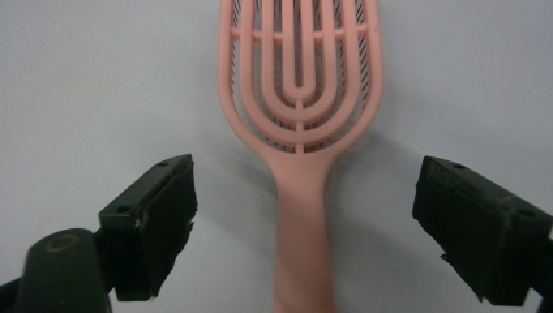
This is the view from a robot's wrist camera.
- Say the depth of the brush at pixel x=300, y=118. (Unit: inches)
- roughly 5.0 in
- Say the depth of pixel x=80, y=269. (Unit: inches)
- roughly 2.1 in
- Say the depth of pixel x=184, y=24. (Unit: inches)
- roughly 6.8 in
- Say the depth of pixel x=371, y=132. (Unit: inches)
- roughly 6.0 in
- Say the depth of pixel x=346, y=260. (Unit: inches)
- roughly 5.5 in
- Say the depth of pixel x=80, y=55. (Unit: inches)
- roughly 6.7 in
